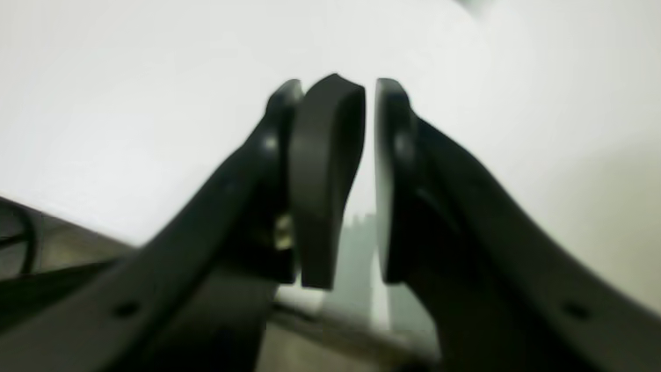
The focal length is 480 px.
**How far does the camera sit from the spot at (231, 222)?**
Around 3.0 inches.

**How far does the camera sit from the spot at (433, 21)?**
Around 8.1 inches.

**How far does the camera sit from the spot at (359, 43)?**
Around 8.4 inches.

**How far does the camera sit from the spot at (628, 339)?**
Around 2.0 inches.

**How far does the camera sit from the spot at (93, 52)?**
Around 9.7 inches.

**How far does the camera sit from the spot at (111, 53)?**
Around 9.6 inches.

